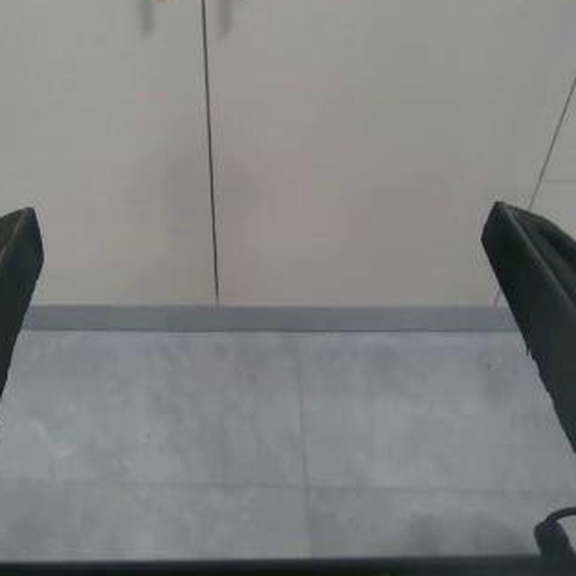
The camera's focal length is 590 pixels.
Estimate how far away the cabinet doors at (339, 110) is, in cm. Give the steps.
Physical span ≈ 40.6 cm
Endpoints: (211, 110), (560, 110)
Apparent span = 560 - 211 = 349 px
Depth = focal length * physical span / apparent span = 590 * 40.6 / 349 = 68.6 cm
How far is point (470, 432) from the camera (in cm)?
86.2
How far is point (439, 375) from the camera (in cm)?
93.3
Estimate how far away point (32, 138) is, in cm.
71.8
